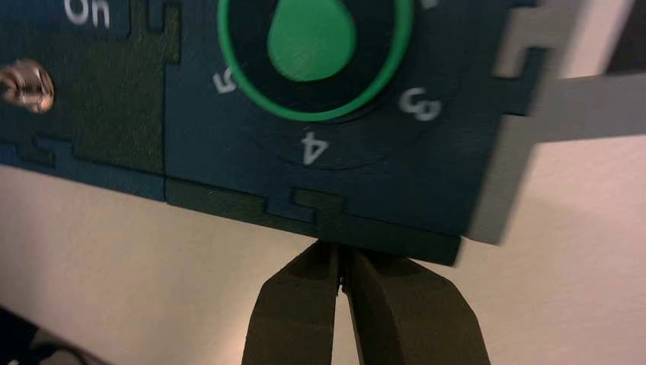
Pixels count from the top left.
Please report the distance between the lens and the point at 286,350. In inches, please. 2.7 in.
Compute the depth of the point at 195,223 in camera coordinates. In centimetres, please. 21.7 cm.
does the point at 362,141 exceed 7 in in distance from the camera No.
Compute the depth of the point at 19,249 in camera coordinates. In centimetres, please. 26.1 cm.
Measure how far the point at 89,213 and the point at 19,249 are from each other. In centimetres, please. 8.7 cm.
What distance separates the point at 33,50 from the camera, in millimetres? 106 mm.
